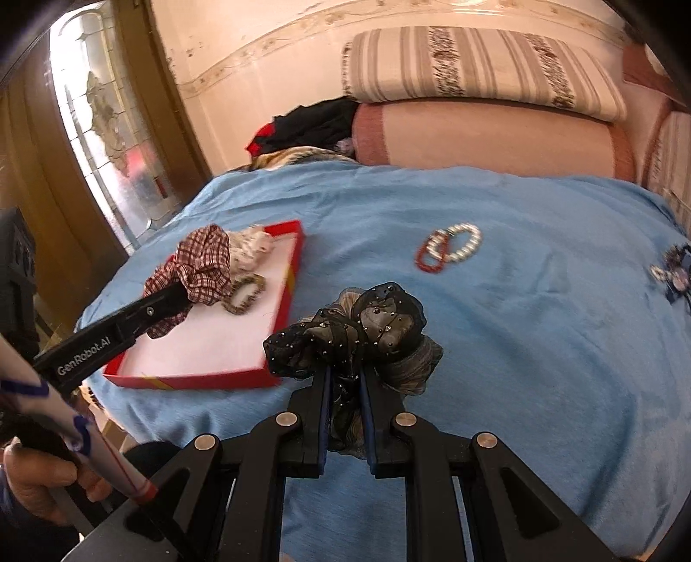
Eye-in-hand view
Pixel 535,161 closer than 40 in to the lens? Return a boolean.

True

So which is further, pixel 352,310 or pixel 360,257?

Pixel 360,257.

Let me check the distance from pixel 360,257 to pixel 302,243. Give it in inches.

About 3.8 in.

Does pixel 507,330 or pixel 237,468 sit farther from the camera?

Pixel 507,330.

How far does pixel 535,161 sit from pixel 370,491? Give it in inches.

About 27.4 in.

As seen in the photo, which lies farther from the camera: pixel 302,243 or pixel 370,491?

Pixel 302,243.

